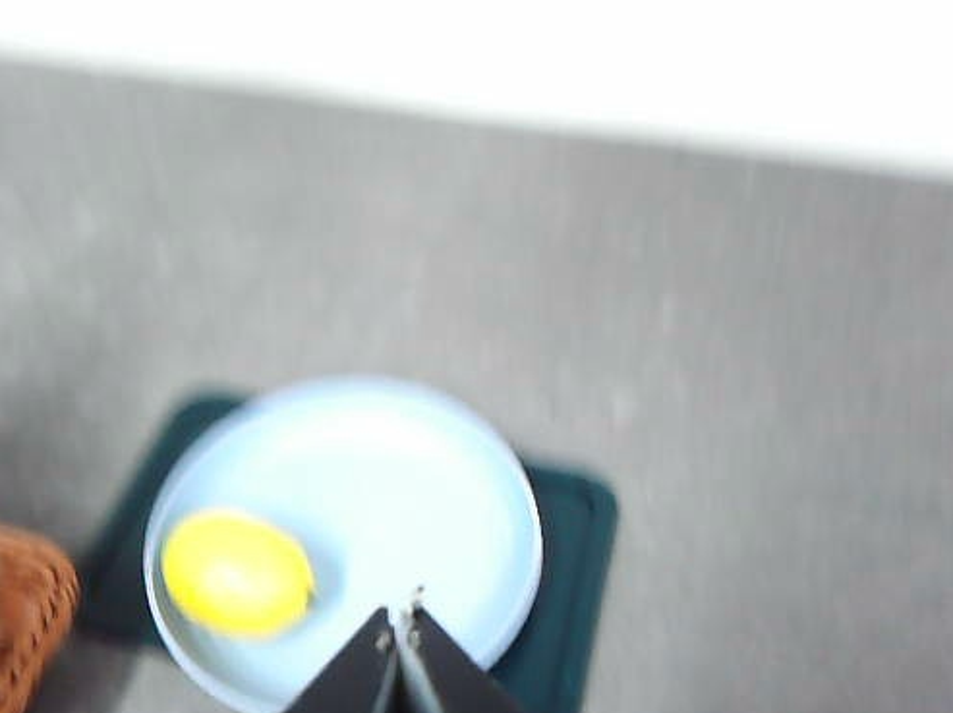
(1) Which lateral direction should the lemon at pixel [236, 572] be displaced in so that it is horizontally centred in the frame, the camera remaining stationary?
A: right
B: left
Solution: A: right
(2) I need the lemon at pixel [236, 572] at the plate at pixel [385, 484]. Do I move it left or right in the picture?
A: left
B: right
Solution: B: right
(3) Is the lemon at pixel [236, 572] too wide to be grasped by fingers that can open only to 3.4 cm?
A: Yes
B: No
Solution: A: Yes
